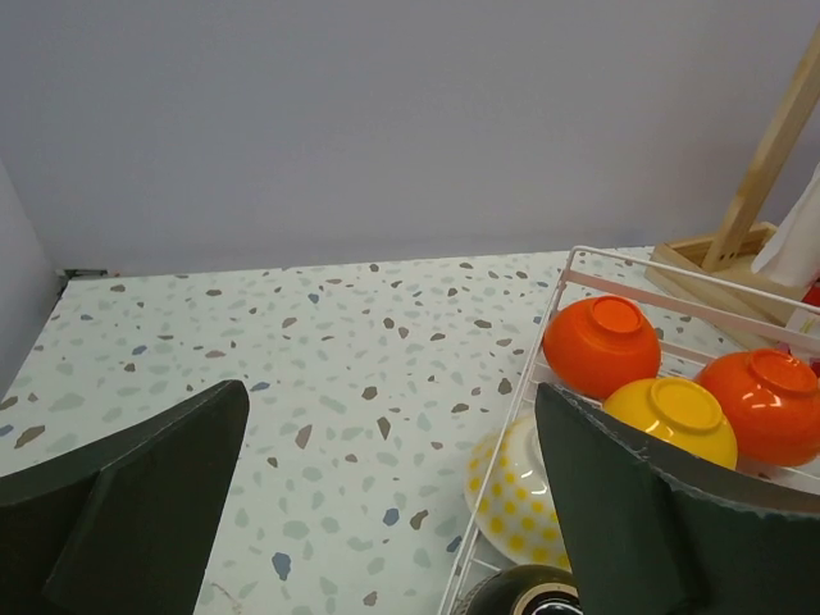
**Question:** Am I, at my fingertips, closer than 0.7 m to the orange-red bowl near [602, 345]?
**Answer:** yes

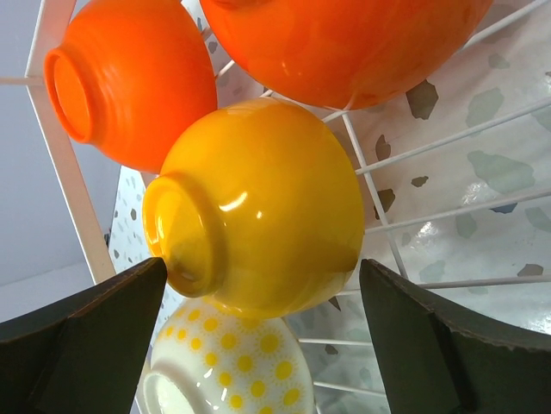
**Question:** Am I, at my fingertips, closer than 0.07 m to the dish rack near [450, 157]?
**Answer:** no

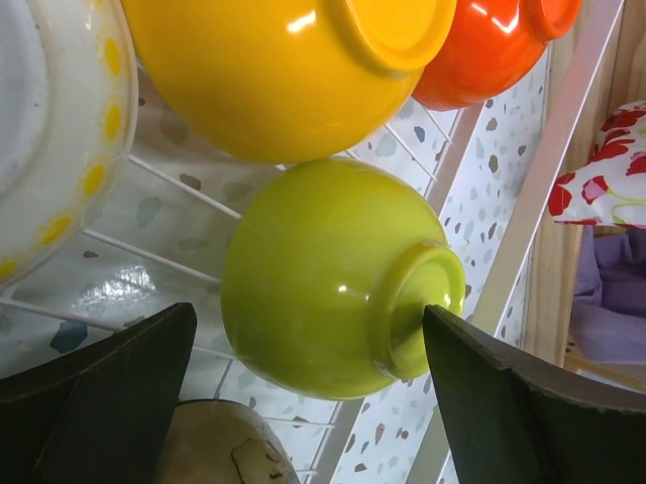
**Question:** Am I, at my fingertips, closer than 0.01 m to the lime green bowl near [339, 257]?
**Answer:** no

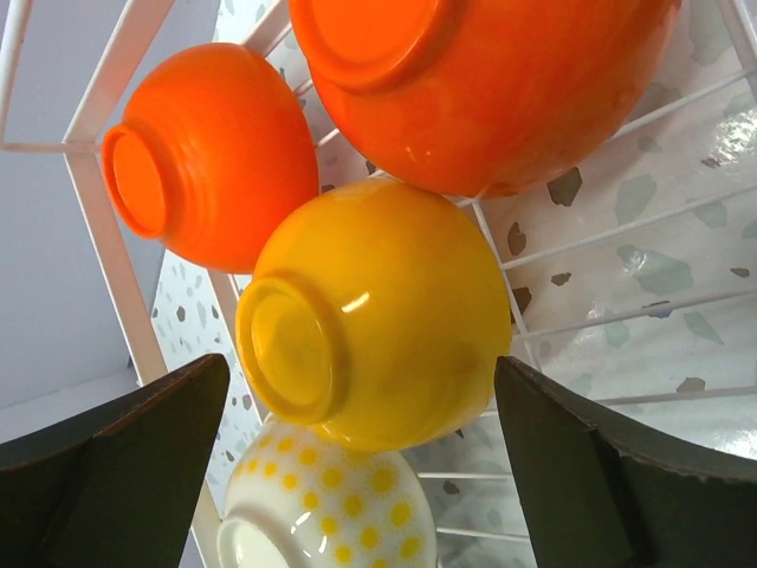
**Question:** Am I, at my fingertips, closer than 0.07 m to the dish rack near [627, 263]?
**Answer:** no

